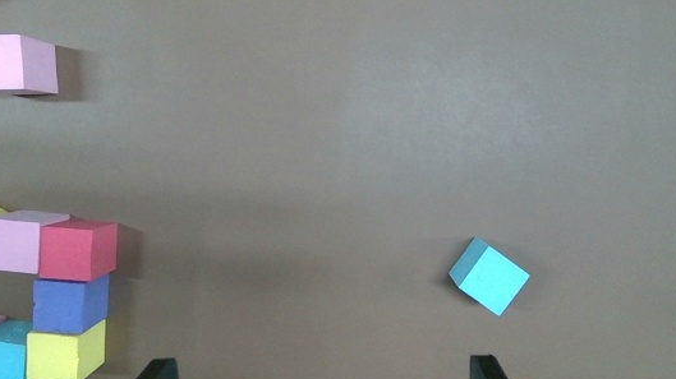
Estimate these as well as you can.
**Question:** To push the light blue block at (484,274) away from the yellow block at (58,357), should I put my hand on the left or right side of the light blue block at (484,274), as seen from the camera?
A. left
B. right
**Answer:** A. left

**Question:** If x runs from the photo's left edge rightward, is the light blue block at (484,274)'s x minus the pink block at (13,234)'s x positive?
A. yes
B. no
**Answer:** A. yes

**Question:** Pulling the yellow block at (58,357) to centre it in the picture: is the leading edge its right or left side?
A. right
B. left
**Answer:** A. right

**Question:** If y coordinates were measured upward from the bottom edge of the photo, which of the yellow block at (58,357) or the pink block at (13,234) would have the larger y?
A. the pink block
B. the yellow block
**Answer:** A. the pink block

